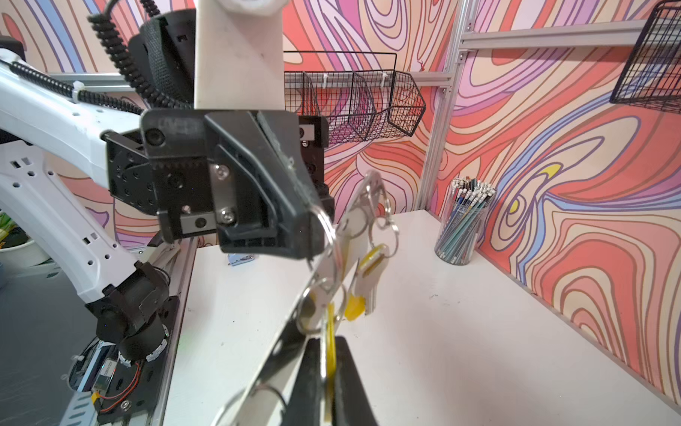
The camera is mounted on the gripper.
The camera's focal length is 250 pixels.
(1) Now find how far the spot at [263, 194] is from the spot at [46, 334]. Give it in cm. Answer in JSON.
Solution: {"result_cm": 62.2}
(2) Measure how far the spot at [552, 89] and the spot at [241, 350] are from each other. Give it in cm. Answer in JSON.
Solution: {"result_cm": 75.3}
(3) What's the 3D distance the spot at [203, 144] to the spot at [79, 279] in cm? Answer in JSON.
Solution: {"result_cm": 34.3}
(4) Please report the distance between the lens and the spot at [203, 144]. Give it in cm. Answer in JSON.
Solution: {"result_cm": 11.6}
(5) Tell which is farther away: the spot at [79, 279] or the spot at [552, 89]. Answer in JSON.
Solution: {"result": "spot at [552, 89]"}
